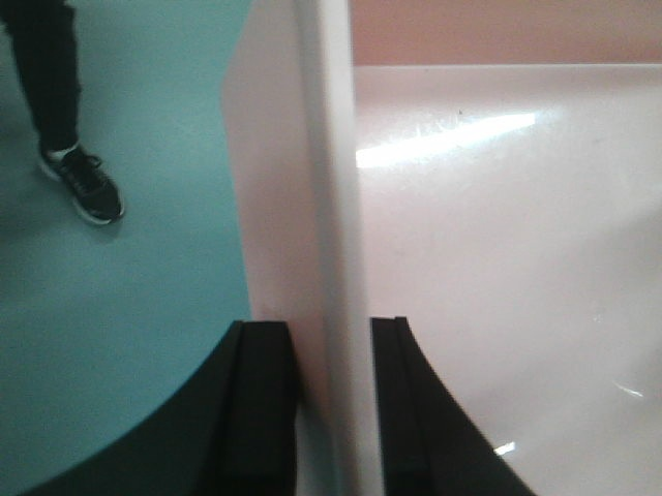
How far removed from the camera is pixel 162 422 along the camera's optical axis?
0.08 m

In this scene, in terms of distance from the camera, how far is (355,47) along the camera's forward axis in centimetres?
19.5

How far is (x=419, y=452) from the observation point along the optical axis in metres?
0.07

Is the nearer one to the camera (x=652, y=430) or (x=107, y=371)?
(x=652, y=430)

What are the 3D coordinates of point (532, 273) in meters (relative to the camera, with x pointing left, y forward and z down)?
(-0.097, 0.234, 0.022)

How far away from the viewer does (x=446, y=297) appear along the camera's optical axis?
219 millimetres

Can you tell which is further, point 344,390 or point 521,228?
point 521,228

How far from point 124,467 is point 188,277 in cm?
119.5

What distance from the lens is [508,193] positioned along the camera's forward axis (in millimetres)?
231

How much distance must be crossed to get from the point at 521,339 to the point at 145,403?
106.3cm

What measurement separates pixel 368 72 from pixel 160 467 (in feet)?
0.59

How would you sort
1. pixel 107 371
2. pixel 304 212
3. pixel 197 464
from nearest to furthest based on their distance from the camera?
pixel 197 464 < pixel 304 212 < pixel 107 371

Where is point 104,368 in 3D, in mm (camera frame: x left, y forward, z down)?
(463, 1112, 310)

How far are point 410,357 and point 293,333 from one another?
0.092 ft

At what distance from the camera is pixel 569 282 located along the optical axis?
241mm

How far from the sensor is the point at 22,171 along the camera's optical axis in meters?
1.21

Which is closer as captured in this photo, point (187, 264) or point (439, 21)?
point (439, 21)

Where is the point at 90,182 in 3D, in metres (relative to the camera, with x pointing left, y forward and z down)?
(0.511, 1.150, -0.096)

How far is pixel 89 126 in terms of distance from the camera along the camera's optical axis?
1.28m

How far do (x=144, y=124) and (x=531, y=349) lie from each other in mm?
1251

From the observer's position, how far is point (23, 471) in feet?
3.41

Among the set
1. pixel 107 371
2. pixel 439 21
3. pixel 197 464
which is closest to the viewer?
pixel 197 464

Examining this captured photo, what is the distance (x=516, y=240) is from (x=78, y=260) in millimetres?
1126
